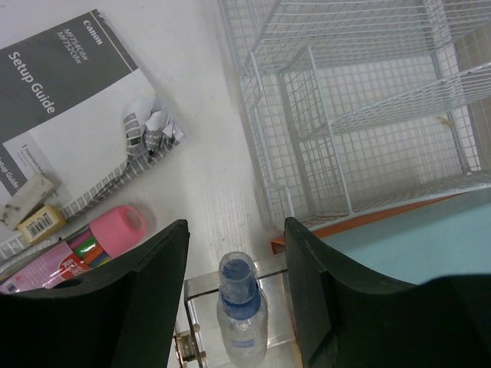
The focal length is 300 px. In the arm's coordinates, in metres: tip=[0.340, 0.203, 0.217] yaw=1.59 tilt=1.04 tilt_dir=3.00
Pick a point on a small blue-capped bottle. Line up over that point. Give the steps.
Small blue-capped bottle: at (241, 306)
Spot straight below the gripper: (196, 228)
Offset right in the picture ≈ 0.007 m
Offset up in the picture ≈ -0.044 m
Picture right, in the arm's axes = (cos(yaw), sin(yaw)) = (cos(1.59), sin(1.59)) = (-0.019, 1.000)
Picture up, in the arm's axes = (-sin(yaw), cos(yaw)) = (-1.000, -0.019)
Move = offset right * picture right + offset up * picture up = 0.007 * (-0.019, 1.000) + (-0.044) * (-1.000, -0.019) = (0.044, 0.008) m
Goal = tip + move = (0.340, 0.203) + (0.044, 0.008) = (0.384, 0.211) m
Length of the move = sqrt(0.044^2 + 0.008^2) = 0.045 m
Lined up to begin with (within 0.02 m)? 0.045 >= 0.02, so no
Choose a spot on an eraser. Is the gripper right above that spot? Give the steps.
Eraser: at (38, 188)
Spot straight below the gripper: (196, 228)
Offset right in the picture ≈ -0.149 m
Offset up in the picture ≈ 0.037 m
Picture right, in the arm's axes = (cos(yaw), sin(yaw)) = (cos(1.59), sin(1.59)) = (-0.019, 1.000)
Picture up, in the arm's axes = (-sin(yaw), cos(yaw)) = (-1.000, -0.019)
Move = offset right * picture right + offset up * picture up = -0.149 * (-0.019, 1.000) + 0.037 * (-1.000, -0.019) = (-0.034, -0.150) m
Goal = tip + move = (0.340, 0.203) + (-0.034, -0.150) = (0.306, 0.053) m
Length of the move = sqrt((-0.034)^2 + (-0.150)^2) = 0.154 m
Lined up (within 0.02 m)? 0.154 >= 0.02, so no
